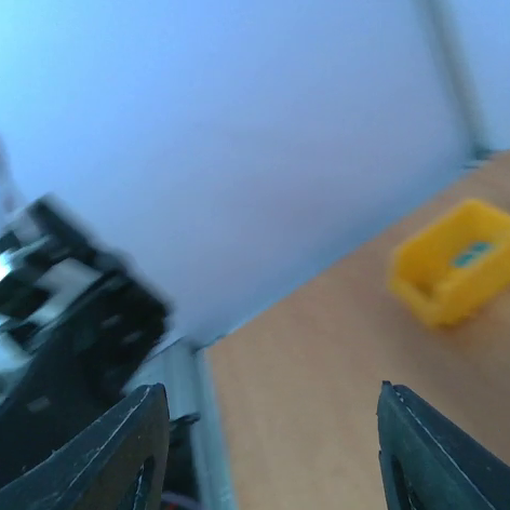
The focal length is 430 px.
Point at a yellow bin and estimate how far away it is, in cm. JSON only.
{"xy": [475, 267], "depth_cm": 55.5}
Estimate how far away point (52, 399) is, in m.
0.250
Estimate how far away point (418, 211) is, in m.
0.798
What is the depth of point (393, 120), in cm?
81.7
